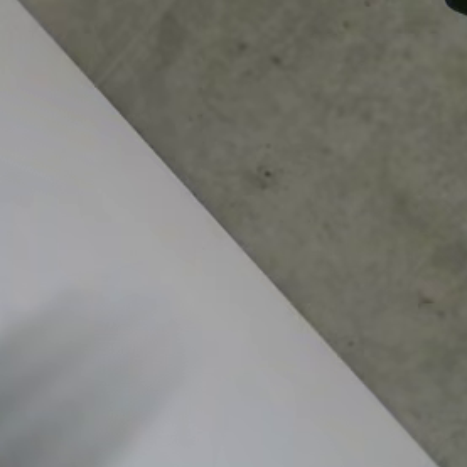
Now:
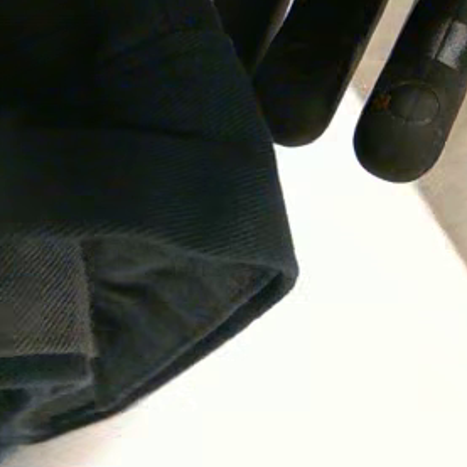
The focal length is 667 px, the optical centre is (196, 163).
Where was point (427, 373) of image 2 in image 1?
[156, 274]
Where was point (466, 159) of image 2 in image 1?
[170, 94]
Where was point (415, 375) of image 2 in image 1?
[144, 276]
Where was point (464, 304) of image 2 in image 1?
[188, 217]
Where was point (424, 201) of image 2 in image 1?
[144, 139]
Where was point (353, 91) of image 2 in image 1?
[64, 52]
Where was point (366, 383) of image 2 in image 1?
[96, 288]
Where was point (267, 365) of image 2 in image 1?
out of view
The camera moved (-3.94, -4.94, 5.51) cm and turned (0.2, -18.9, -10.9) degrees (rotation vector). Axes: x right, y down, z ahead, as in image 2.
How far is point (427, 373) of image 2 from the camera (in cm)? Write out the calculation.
In image 1: (156, 274)
Lens distortion: small
Corrected for the turn = (156, 274) rotated by (-0.2, 18.9, 10.9) degrees = (358, 291)
Disparity in y = 291 - 373 = -82 px
Pixels from centre = 291 - 163 = 128 px
Depth = (focal length × move down - pixels from centre × move ahead) / disparity = (667 × (-4.94) - 128 × 5.51) / (-82) = (-3294.98 - 705.28) / (-82) = -4000.26 / (-82) = 48.8 cm
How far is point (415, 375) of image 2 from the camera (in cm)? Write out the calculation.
In image 1: (144, 276)
Lens distortion: small
Corrected for the turn = (144, 276) rotated by (-0.2, 18.9, 10.9) degrees = (345, 290)
Disparity in y = 290 - 375 = -85 px
Pixels from centre = 290 - 163 = 127 px
Depth = (focal length × move down - pixels from centre × move ahead) / disparity = (667 × (-4.94) - 127 × 5.51) / (-85) = (-3294.98 - 699.77) / (-85) = -3994.75 / (-85) = 47.0 cm
